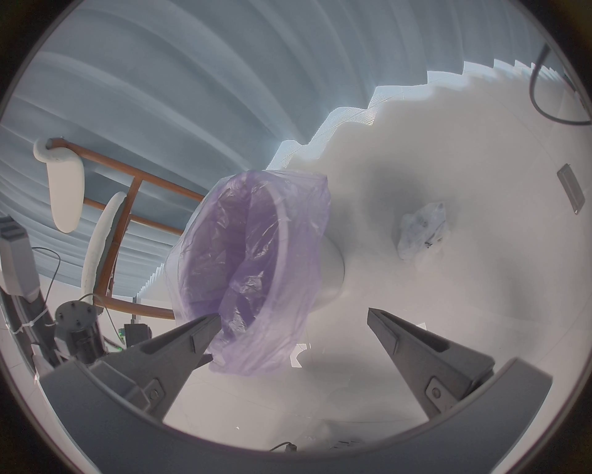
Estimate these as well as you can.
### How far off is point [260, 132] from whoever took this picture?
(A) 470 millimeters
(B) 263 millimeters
(A) 470 millimeters

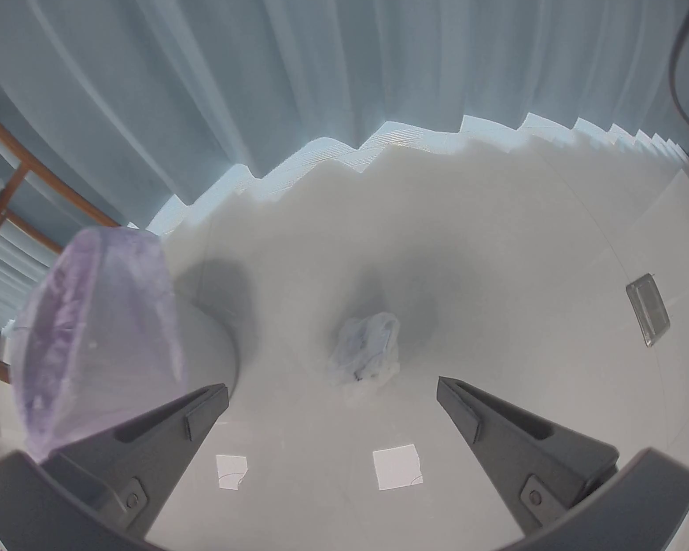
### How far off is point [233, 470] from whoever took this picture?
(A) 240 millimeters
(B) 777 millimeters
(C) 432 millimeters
(A) 240 millimeters

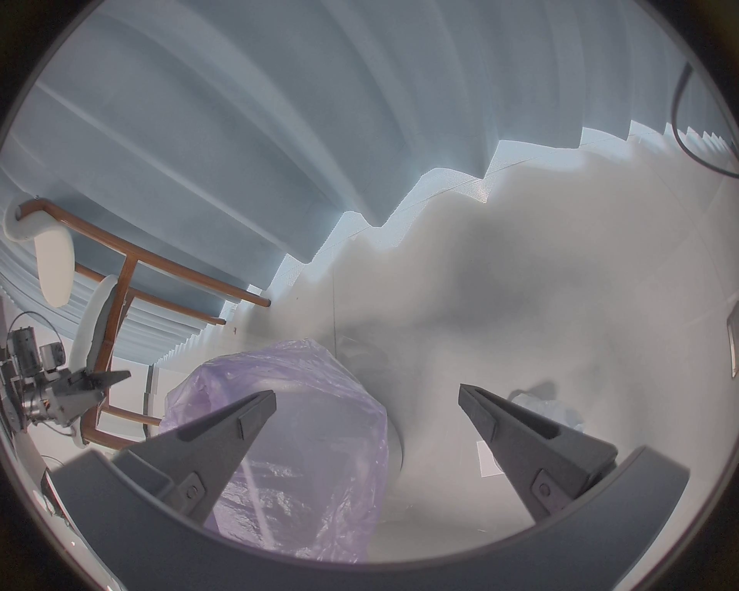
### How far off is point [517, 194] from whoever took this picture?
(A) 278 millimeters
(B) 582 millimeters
(A) 278 millimeters

